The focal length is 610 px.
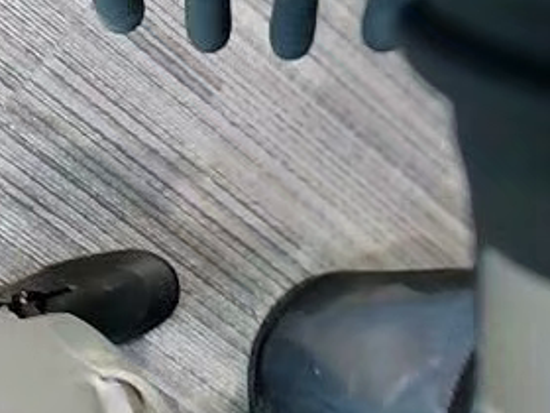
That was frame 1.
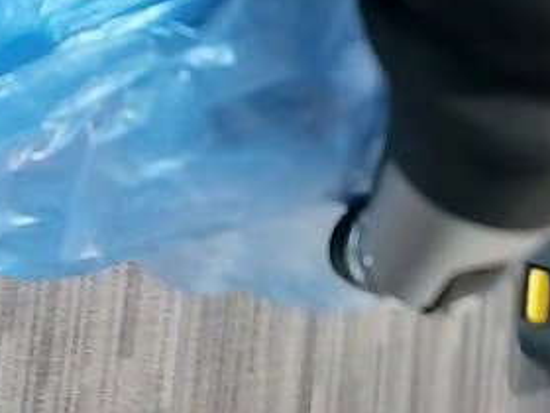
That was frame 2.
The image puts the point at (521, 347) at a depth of 139.9 centimeters.
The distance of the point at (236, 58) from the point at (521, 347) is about 146.6 centimeters.
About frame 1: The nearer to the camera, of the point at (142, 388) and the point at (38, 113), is the point at (142, 388).
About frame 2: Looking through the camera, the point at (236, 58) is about 8.3 centimeters away.
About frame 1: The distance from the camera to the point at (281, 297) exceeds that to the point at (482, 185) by 44.3 centimeters.
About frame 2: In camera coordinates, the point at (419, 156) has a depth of 7.6 centimeters.
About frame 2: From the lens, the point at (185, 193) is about 9.0 centimeters away.
